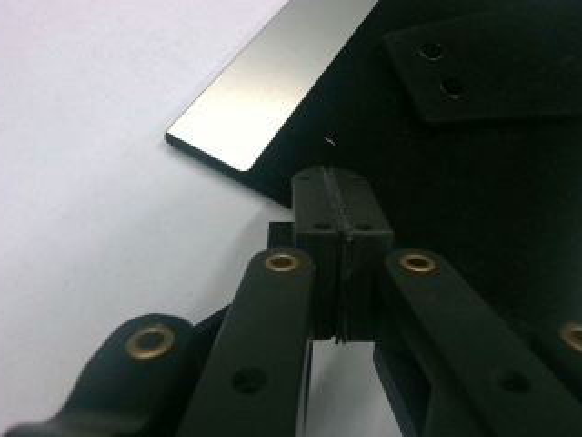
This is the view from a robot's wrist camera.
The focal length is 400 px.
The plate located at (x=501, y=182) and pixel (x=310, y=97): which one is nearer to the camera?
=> the plate located at (x=501, y=182)
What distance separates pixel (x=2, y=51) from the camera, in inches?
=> 5.5in
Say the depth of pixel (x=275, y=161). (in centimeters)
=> 12.2cm
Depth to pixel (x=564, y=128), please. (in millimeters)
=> 130mm
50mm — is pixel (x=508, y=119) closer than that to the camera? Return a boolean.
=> false
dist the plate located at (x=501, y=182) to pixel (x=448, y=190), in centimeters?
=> 1.8cm
